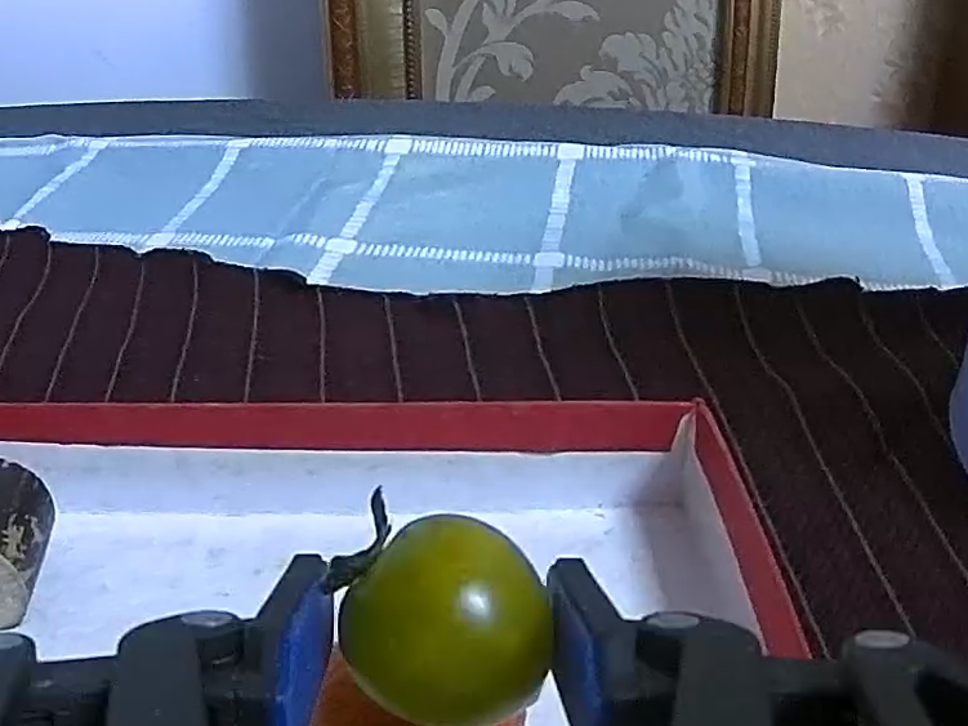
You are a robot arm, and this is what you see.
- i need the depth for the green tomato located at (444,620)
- It's roughly 5in from the lens.
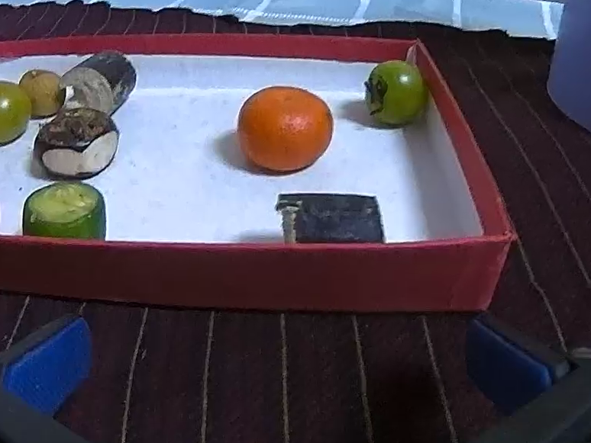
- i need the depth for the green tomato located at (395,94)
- It's roughly 11in from the lens.
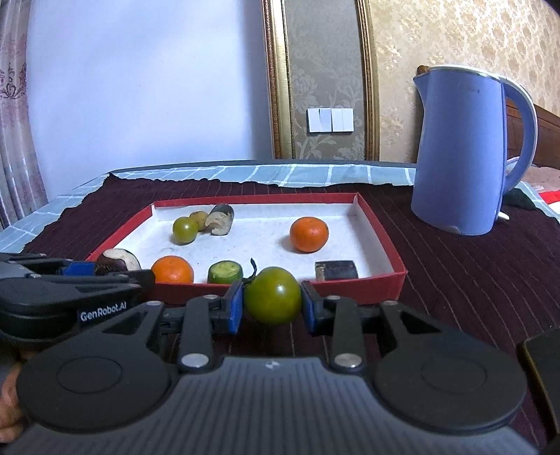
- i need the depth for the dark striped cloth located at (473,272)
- It's roughly 8in from the lens.
